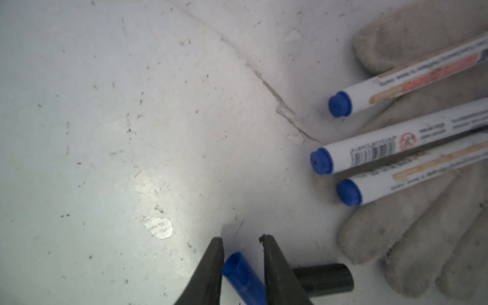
Query: gripper needs to back off from the blue pen cap @ (241,274) — up or down in the frame?
Result: up
Query: To end up at the black pen cap @ (326,279), should the blue pen cap @ (241,274) be nudged left or right?
Result: right
Query: In the camera frame, which vertical direction should the end effector take to reach the black pen cap @ (326,279): down or up?
Result: down
